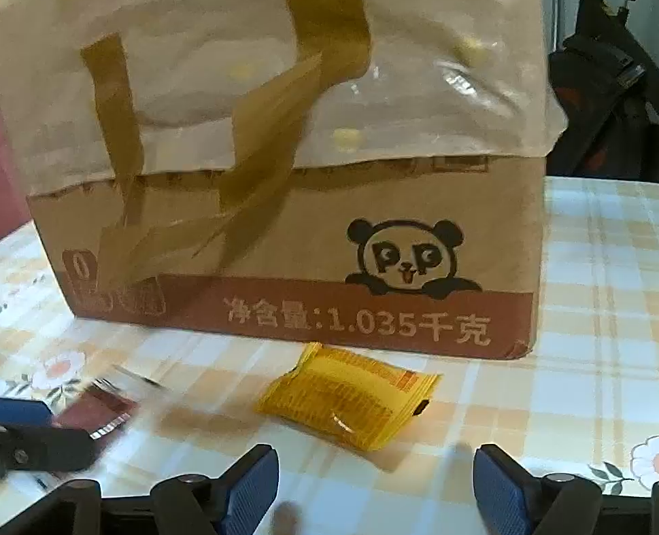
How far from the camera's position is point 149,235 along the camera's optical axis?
0.18 meters

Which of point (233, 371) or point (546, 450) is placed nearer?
point (546, 450)

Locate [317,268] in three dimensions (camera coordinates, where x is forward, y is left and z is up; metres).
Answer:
(0.218, 0.005, -0.001)

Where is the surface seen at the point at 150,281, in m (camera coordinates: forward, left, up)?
(0.264, 0.097, -0.006)

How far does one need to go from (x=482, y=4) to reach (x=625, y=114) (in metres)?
1.17

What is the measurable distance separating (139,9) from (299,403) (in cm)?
17.9

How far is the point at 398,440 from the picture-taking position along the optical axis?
0.18 m

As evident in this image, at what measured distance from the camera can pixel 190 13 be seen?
179 millimetres

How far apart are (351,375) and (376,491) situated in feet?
0.17

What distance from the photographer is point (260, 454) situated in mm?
118

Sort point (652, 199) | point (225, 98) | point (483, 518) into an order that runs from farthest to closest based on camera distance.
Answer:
point (652, 199), point (225, 98), point (483, 518)

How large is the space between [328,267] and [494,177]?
0.08m

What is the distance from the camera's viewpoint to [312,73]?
15.2 cm

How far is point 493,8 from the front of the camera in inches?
5.56

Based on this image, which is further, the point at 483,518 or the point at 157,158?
the point at 157,158

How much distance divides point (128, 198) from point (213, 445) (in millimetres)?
125

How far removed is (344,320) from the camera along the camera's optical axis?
227mm

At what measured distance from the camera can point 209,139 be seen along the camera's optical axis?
20.2 centimetres

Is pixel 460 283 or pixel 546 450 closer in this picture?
pixel 546 450

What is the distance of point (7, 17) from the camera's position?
0.21m

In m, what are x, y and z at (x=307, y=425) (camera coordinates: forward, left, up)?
(0.193, 0.009, -0.062)

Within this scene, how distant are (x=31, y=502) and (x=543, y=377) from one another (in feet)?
0.74

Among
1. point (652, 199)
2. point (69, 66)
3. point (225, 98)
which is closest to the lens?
point (225, 98)
